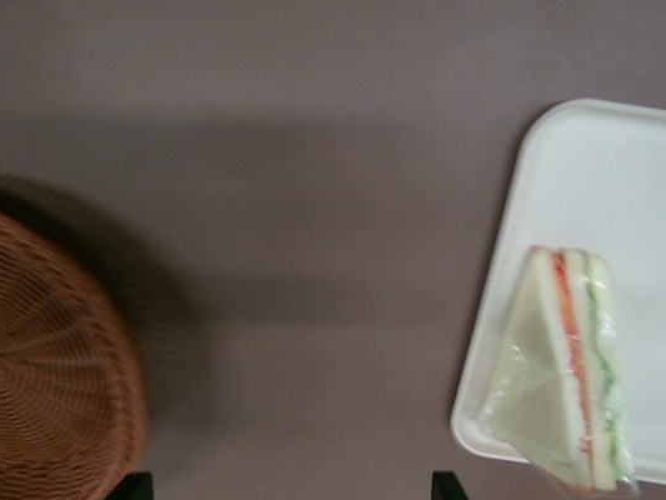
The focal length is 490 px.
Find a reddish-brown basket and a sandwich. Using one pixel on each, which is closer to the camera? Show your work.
Reddish-brown basket: at (31, 386), depth ≈ 38.6 cm
Sandwich: at (569, 376), depth ≈ 28.8 cm
Comparison: 28.8 < 38.6
Closer: sandwich
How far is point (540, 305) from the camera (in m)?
0.31
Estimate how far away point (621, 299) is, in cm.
33.9
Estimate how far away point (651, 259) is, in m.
0.33
